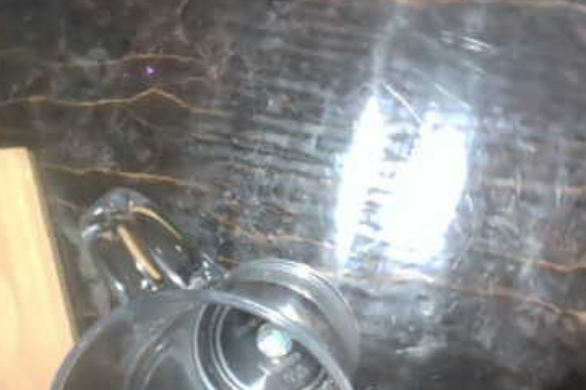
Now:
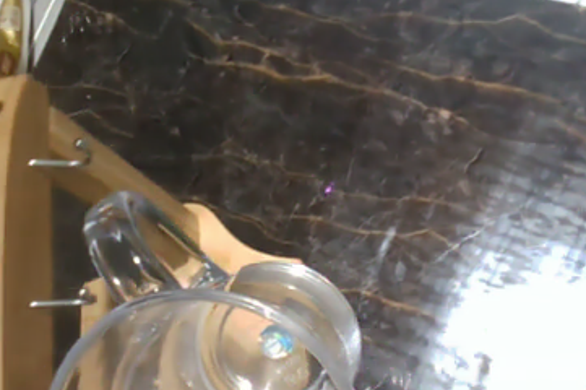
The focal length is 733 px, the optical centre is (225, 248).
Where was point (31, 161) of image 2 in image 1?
out of view
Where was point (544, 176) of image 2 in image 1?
[256, 7]
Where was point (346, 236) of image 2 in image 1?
[72, 112]
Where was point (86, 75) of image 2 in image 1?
out of view
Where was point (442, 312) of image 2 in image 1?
[180, 174]
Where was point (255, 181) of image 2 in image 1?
out of view
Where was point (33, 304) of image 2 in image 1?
out of view
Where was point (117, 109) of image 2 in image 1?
out of view
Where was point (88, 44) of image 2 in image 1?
out of view
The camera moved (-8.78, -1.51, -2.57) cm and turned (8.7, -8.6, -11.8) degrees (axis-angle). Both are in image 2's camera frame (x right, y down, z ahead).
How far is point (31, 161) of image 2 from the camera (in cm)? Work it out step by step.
Same point in image 1: out of view, so can't triangulate
Depth by eye ≈ 28.5 cm
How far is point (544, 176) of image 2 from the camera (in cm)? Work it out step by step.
Same point in image 1: (256, 7)
Lens distortion: small
With the camera's turn undone = (256, 7) rotated by (-8.7, 8.6, 11.8) degrees = (401, 143)
Shift in x = 401 − 544 = -143 px
Pixels from centre = 401 − 225 = 176 px
Depth = (focal length × move right − pixels from centre × move ahead) ÷ shift = (733 × (-8.78) − 176 × (-2.57)) ÷ (-143) = (-6435.74 − (-452.32)) ÷ (-143) = -5983.42 ÷ (-143) = 41.8 cm
